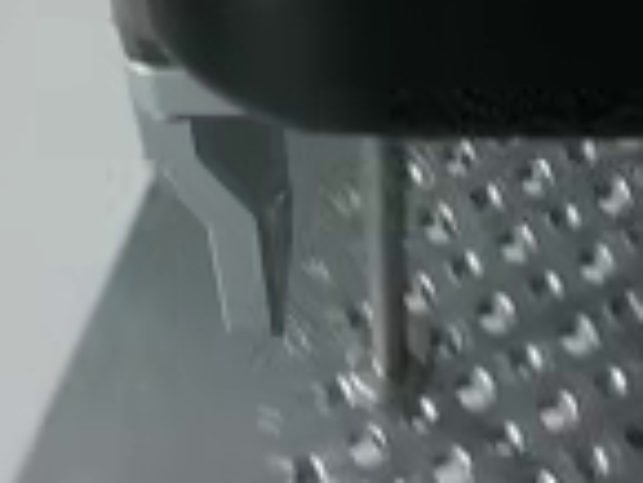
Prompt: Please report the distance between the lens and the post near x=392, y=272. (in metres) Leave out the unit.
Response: 0.269

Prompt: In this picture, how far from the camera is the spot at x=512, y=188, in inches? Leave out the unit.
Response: 13.2

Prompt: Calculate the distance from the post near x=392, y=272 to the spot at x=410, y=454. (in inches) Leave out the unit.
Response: 2.1

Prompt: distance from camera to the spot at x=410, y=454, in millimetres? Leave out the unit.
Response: 301

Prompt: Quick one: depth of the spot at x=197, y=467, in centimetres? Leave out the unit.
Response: 30.3

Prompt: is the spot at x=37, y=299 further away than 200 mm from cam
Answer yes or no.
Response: Yes

